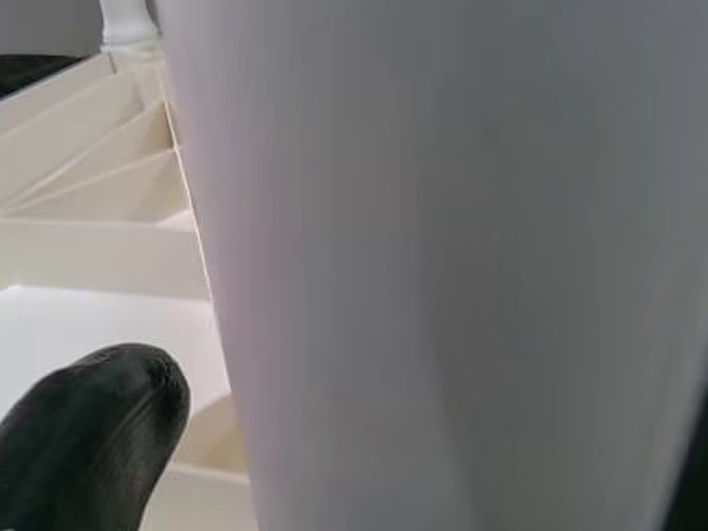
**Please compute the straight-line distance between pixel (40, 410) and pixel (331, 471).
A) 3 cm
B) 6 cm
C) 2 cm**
A

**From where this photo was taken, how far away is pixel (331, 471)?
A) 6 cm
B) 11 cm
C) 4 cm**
A

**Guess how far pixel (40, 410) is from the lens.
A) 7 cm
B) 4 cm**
A

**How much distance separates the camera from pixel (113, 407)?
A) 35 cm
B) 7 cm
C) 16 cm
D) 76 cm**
B

